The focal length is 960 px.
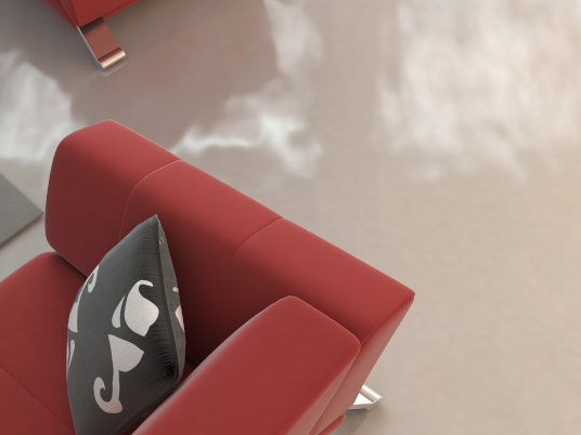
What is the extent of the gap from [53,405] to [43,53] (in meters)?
1.69

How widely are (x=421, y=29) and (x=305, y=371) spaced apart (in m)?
1.97

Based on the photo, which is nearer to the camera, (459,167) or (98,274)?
(98,274)

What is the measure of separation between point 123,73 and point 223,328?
5.13ft

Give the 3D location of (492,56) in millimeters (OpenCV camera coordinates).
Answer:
(686, -549, 3352)

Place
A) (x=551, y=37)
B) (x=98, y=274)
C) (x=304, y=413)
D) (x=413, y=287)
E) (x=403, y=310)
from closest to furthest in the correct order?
(x=304, y=413) → (x=403, y=310) → (x=98, y=274) → (x=413, y=287) → (x=551, y=37)

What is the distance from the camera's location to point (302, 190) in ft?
9.86

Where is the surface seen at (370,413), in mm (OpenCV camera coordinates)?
(206, 512, 2533)

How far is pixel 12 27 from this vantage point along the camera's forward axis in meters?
3.53

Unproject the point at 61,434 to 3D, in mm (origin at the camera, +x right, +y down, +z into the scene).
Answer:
(-508, 483, 2099)

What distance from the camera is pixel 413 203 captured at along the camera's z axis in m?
2.96

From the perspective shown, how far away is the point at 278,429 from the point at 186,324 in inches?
19.3

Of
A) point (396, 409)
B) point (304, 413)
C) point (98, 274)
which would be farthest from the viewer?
point (396, 409)

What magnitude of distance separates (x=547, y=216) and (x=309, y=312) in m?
1.29

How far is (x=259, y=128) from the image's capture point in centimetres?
317

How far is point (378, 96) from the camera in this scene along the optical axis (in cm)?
325

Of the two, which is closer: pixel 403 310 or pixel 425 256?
pixel 403 310

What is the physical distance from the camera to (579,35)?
11.2 feet

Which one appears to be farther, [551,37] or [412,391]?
[551,37]

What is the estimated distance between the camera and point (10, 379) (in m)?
2.17

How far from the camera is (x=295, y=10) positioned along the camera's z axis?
11.6 feet

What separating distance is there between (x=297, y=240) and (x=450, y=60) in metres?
1.55

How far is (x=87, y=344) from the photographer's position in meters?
2.02
